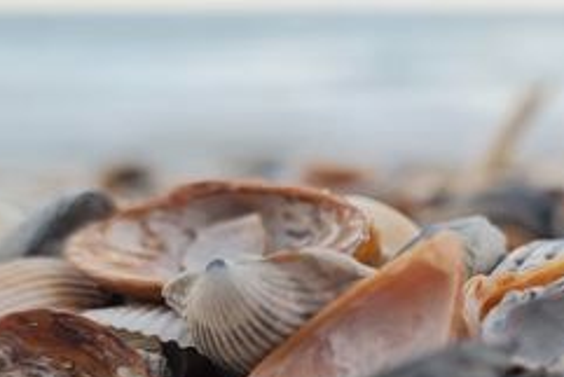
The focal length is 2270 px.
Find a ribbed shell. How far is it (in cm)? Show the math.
Location: (258, 300)
Edges: (188, 326), (363, 265)
Size in the image = √((363 - 188)² + (326 - 265)²) = 185 px
Actual size ≈ 2.6 cm
Depth = focal length × actual size / size in the image = 2270 × 2.6 / 185 = 31.9 cm
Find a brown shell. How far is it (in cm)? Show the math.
Location: (207, 211)
Edges: (66, 251), (361, 211)
Size in the image = √((361 - 66)² + (251 - 211)²) = 298 px
Actual size ≈ 4.9 cm
Depth = focal length × actual size / size in the image = 2270 × 4.9 / 298 = 37.3 cm
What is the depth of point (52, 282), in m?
0.367
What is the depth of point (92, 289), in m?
0.365
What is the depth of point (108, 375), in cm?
32.7
